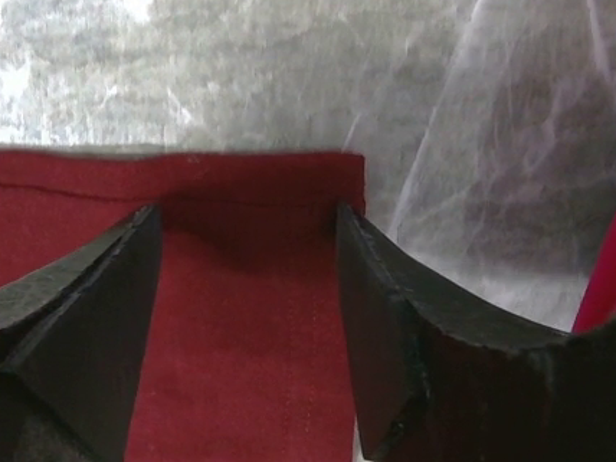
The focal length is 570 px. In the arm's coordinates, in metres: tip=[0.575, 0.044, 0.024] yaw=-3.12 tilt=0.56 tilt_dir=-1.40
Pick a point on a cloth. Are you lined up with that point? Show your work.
Cloth: at (243, 413)
Going straight down, the gripper lands at: (248, 213)
Gap right in the image ~ -0.003 m
Gap up in the image ~ -0.071 m
Image right, in the arm's axes = (cos(yaw), sin(yaw)) = (cos(-3.12), sin(-3.12)) = (-1.000, -0.022)
Image up, in the arm's axes = (-sin(yaw), cos(yaw)) = (0.022, -1.000)
Move = gap right * image right + gap up * image up = -0.003 * (-1.000, -0.022) + (-0.071) * (0.022, -1.000) = (0.001, 0.071) m
Target = tip + move = (0.575, 0.044) + (0.001, 0.071) = (0.576, 0.115) m
Distance to move = sqrt(0.001**2 + 0.071**2) = 0.071 m
Lined up (within 0.02 m)? 0.071 >= 0.02, so no
